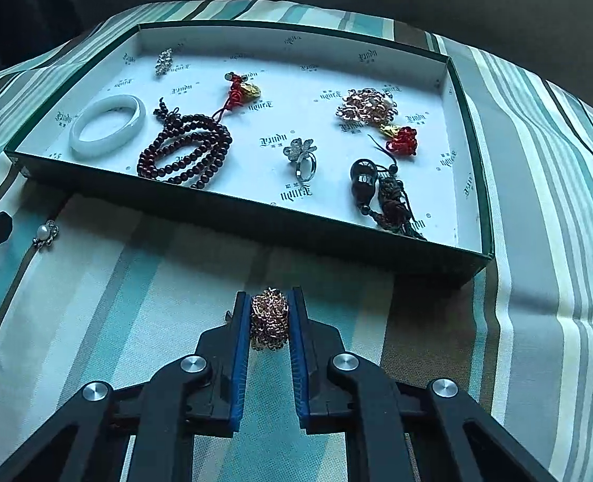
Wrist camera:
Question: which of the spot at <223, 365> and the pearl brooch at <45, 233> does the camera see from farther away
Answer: The pearl brooch at <45, 233> is deeper.

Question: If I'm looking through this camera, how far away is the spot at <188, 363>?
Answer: Approximately 3.0 inches.

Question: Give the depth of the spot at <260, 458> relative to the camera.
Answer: About 4.7 inches from the camera.

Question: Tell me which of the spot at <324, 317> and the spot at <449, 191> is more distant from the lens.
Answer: The spot at <449, 191> is more distant.

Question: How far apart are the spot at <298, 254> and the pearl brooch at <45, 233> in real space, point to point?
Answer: I get 6.4 inches.

